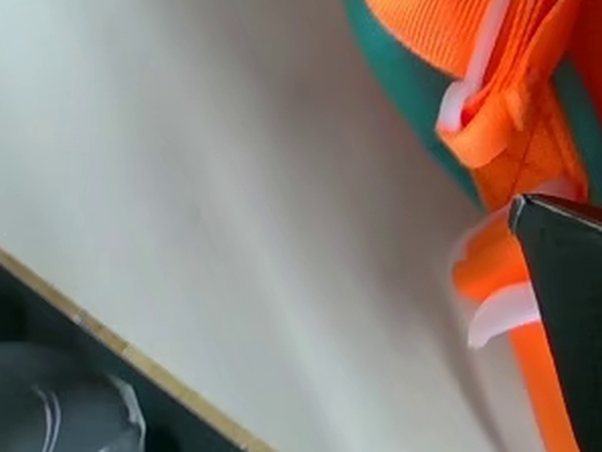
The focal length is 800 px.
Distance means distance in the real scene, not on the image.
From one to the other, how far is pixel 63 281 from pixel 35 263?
0.011 metres

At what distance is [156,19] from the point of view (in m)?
0.254

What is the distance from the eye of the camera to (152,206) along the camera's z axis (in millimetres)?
233

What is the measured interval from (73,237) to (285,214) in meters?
0.063

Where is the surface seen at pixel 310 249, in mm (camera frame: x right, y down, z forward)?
(2, 6, 226)

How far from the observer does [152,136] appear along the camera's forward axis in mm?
241

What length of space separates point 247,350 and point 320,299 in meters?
0.024

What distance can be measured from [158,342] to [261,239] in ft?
0.133

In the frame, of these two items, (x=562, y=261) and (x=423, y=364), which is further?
(x=423, y=364)

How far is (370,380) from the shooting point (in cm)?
21.3

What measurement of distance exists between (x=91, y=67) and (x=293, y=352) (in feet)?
0.369

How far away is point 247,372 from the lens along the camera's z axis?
216 millimetres

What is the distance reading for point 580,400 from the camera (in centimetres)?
9.4

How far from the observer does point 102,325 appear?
222 millimetres

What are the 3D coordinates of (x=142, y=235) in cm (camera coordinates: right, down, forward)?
(-4.6, 0.3, 23.0)

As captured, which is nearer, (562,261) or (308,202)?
(562,261)

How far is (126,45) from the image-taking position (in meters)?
0.252

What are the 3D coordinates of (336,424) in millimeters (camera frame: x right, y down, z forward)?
(8, 50, 211)

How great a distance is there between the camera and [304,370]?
21.5cm

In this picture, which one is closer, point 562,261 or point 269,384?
point 562,261

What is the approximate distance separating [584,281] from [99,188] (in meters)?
0.170
